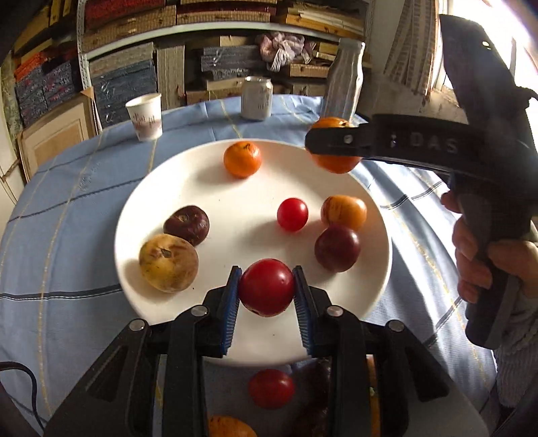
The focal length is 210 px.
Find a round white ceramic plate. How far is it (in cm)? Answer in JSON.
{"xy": [374, 286], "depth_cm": 13.9}
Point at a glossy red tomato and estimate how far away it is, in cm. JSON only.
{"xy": [266, 286], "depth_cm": 10.0}
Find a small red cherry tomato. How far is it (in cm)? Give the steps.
Pixel: (292, 214)
Endpoints: (292, 197), (292, 232)
Size in pixels = 232 − 197 = 35 px
Physical size ≈ 3.2 cm
Distance = focal length × physical size / size in pixels = 210 × 3.2 / 35 = 19.2 cm
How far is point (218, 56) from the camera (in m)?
0.873
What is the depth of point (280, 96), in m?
0.477
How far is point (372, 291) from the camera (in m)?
0.136
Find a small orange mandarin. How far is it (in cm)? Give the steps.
Pixel: (242, 159)
Endpoints: (226, 170), (258, 148)
Size in pixels = √((258 − 226)² + (170 − 148)²) = 39 px
Physical size ≈ 4.5 cm
Distance = focal length × physical size / size in pixels = 210 × 4.5 / 39 = 24.2 cm
